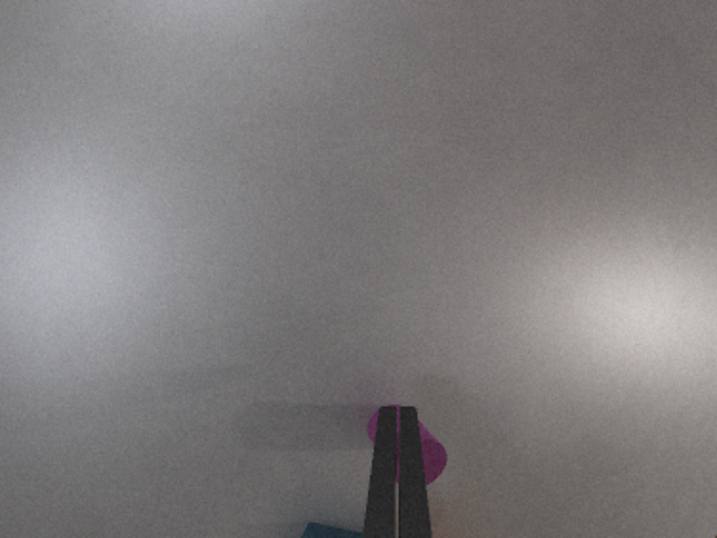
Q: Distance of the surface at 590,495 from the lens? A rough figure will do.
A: 22 cm
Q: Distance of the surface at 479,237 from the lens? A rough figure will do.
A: 18 cm
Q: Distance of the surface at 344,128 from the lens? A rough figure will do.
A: 16 cm
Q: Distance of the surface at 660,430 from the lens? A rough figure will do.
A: 24 cm
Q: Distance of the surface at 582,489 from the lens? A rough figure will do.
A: 22 cm
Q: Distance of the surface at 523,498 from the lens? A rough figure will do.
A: 20 cm
